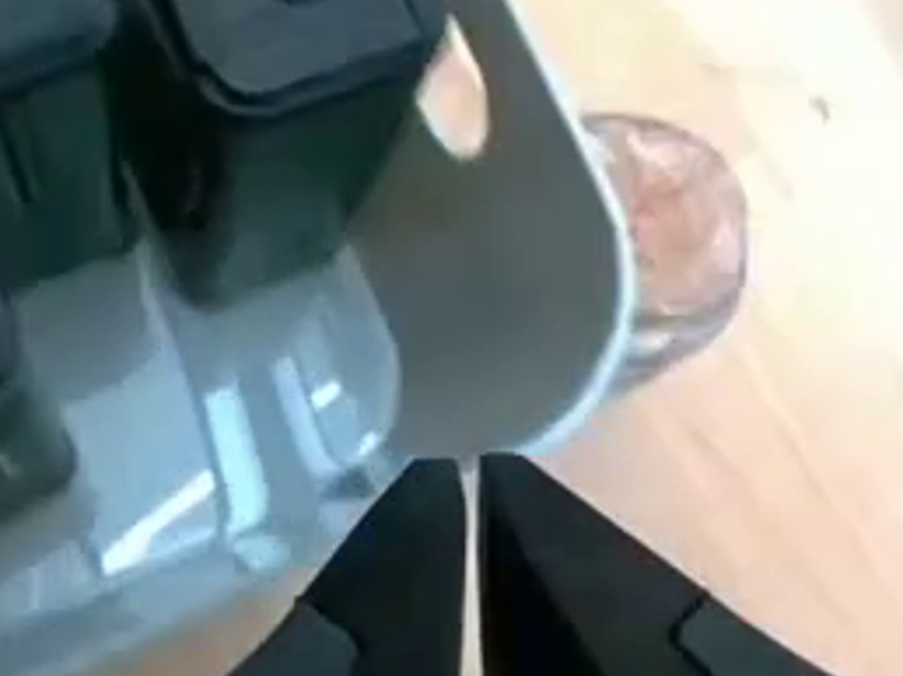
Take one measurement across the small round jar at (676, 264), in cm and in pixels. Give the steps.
Physical size ≈ 3.4 cm
Edge pixels: (662, 120), (686, 354)
Size in the image = √((686 - 662)² + (354 - 120)²) = 235 px
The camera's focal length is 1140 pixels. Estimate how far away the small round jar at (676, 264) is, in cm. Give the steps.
Depth = focal length × physical size / size in the image = 1140 × 3.4 / 235 = 16.5 cm
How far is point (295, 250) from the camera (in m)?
0.18
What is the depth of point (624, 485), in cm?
20.8
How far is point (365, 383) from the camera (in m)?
0.19
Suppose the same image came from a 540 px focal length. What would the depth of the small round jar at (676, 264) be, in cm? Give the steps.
Depth = focal length × physical size / size in the image = 540 × 3.4 / 235 = 7.8 cm
